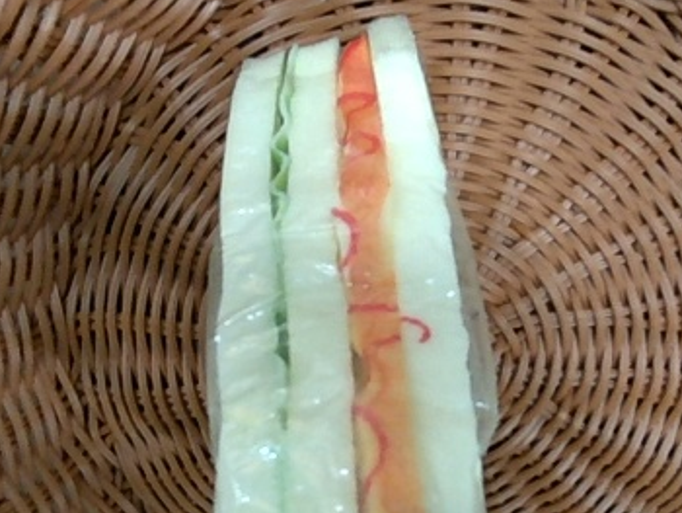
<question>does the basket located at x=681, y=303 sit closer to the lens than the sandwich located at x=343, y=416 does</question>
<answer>no</answer>
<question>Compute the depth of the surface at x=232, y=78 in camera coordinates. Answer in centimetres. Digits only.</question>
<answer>21.7</answer>
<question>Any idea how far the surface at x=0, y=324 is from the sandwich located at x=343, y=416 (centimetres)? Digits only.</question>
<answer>12.8</answer>
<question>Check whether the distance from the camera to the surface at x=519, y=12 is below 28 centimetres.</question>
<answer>yes</answer>
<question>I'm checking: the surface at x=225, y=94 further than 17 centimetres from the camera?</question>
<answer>yes</answer>
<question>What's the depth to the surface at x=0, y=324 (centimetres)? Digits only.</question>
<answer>21.5</answer>
